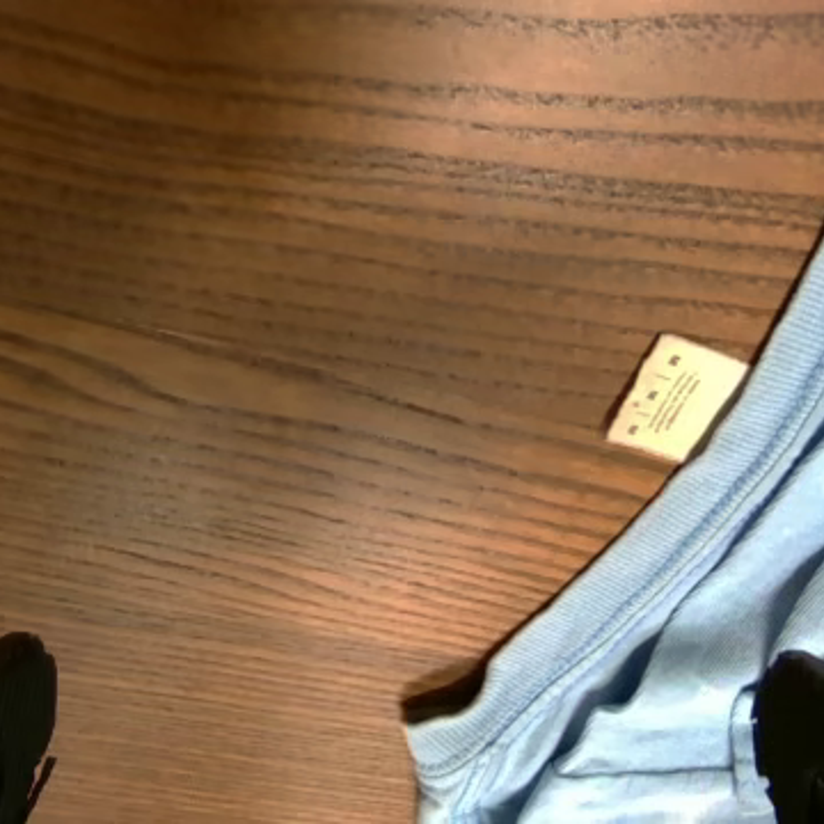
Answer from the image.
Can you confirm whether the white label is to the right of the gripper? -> Yes
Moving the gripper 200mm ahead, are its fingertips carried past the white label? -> Yes
